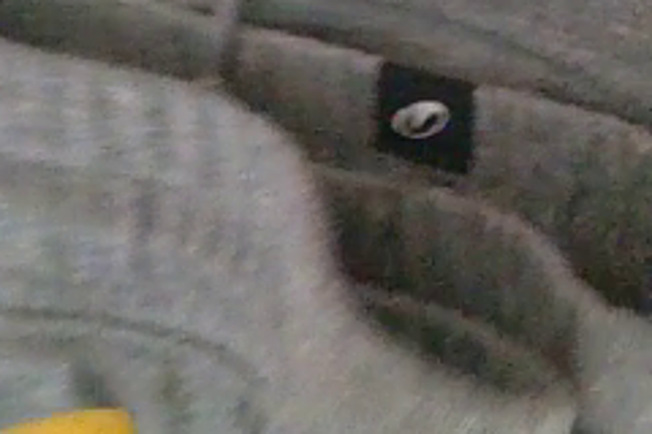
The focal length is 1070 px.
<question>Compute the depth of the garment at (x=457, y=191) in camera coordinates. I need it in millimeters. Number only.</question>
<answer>171</answer>
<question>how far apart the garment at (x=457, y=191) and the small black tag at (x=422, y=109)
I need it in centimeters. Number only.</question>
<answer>1.5</answer>
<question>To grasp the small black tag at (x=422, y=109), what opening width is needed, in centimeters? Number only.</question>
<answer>1.7</answer>
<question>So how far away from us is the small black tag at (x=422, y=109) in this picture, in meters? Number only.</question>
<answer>0.174</answer>
